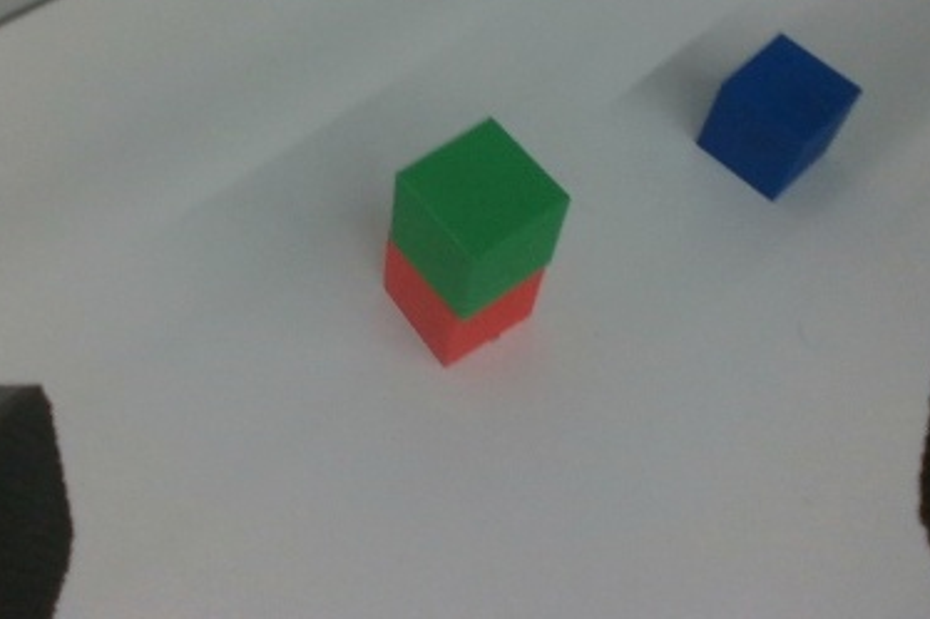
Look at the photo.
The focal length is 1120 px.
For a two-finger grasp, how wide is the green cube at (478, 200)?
approx. 6.5 centimeters
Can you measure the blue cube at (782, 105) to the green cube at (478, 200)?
approx. 18.7 centimeters
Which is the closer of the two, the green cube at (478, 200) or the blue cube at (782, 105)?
the green cube
